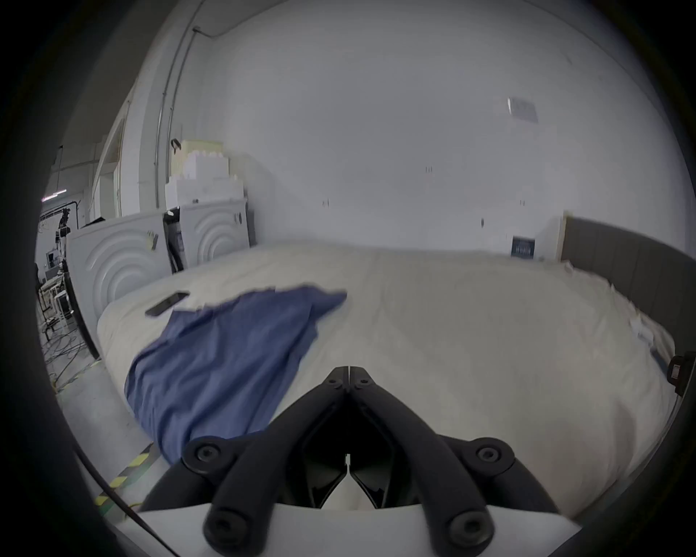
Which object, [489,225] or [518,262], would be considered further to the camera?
[489,225]

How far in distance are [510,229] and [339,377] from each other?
1.381 m

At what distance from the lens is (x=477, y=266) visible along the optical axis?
778 millimetres

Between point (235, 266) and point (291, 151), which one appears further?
point (291, 151)

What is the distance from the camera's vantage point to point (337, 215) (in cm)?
129.0

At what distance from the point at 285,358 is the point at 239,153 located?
5.697 ft

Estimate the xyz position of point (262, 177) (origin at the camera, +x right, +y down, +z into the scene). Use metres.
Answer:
(-0.651, -0.771, 1.347)

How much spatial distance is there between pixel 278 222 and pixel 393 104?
113.1 centimetres

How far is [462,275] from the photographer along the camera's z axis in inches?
26.45

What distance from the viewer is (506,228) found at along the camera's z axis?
99.0 cm

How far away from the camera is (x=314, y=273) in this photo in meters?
0.722

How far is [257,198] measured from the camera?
1417 millimetres

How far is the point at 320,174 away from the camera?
4.024 feet

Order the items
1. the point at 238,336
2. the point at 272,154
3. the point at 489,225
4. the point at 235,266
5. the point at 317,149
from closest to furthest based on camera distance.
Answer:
the point at 238,336
the point at 235,266
the point at 489,225
the point at 317,149
the point at 272,154

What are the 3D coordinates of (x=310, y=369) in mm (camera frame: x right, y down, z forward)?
(-60, 142, 300)

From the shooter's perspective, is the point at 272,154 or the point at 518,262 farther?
the point at 272,154

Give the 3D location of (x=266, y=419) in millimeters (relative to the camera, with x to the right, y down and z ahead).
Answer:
(-106, 180, 211)

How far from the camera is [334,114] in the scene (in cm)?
105.5

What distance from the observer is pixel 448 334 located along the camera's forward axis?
0.368 meters

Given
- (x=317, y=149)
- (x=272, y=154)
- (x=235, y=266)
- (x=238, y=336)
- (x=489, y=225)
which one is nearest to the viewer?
(x=238, y=336)

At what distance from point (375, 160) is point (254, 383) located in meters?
1.251

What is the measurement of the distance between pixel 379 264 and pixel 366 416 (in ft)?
2.508

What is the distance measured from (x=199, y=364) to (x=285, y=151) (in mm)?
1435
